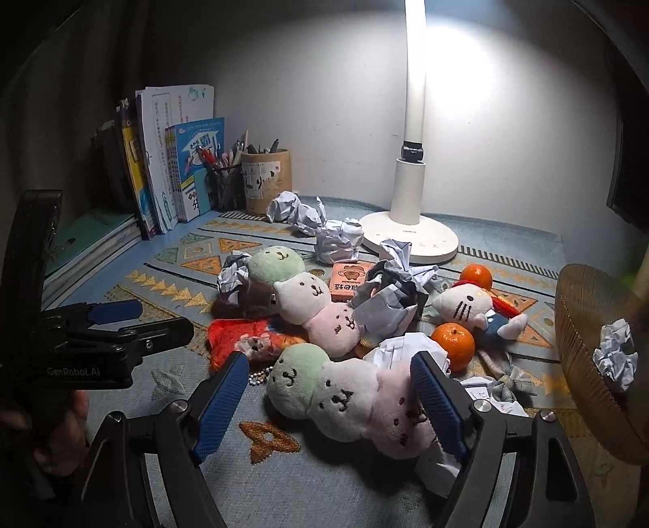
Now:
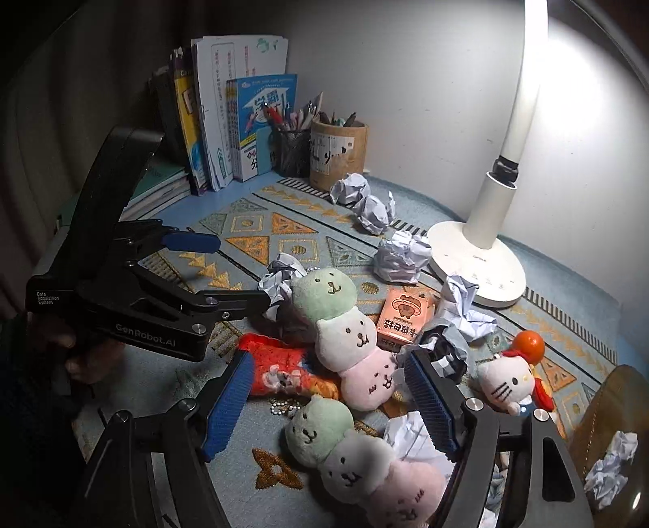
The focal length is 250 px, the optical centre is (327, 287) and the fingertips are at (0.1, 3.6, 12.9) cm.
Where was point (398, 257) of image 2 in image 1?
[334, 239]
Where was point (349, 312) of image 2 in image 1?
[300, 274]
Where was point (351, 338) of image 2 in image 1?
[306, 289]
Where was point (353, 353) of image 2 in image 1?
[312, 302]
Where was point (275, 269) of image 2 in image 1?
[230, 263]
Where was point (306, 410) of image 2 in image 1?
[281, 356]
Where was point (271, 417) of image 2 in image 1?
[251, 389]
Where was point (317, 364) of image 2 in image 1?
[282, 323]
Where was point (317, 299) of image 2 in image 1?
[270, 265]
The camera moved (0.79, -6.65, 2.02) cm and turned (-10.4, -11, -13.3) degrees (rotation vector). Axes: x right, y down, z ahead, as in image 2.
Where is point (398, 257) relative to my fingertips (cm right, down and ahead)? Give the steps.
Match in image 1: (334, 239)
Lens distortion: small
Corrected for the turn = (334, 239) rotated by (10.4, 11, 13.3) degrees = (402, 197)
Disparity in y = 197 - 257 = -60 px
Pixels from centre = 197 - 287 = -90 px
Depth = (focal length * move down - pixels from centre * move ahead) / disparity = (250 * (-6.65) - (-90) * 2.02) / (-60) = (-1662.5 - (-181.8)) / (-60) = -1480.7 / (-60) = 24.7 cm
Right of the camera ≈ 7.2 cm
Down from the camera ≈ -3.1 cm
From the fingertips = (right, down, depth) - fingertips = (7.2, -3.1, 24.7) - (0.1, 3.6, 12.9) = (7.1, -6.7, 11.8) cm
Would closing now pinch that exact spot? no
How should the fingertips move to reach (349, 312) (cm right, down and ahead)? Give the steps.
Match in image 1: (300, 274)
Lens distortion: small
Corrected for the turn = (300, 274) rotated by (10.4, 11, 13.3) degrees = (357, 227)
Disparity in y = 227 - 312 = -85 px
Pixels from centre = 227 - 287 = -60 px
Depth = (focal length * move down - pixels from centre * move ahead) / disparity = (250 * (-6.65) - (-60) * 2.02) / (-85) = (-1662.5 - (-121.2)) / (-85) = -1541.3 / (-85) = 18.1 cm
Right of the camera = (x - centre x) * depth / focal length = (349 - 327) * 18.1 / 250 = 1.6 cm
Down from the camera = (y - centre y) * depth / focal length = (312 - 287) * 18.1 / 250 = 1.8 cm
From the fingertips = (right, down, depth) - fingertips = (1.6, 1.8, 18.1) - (0.1, 3.6, 12.9) = (1.5, -1.8, 5.2) cm
Would closing now pinch that exact spot? no
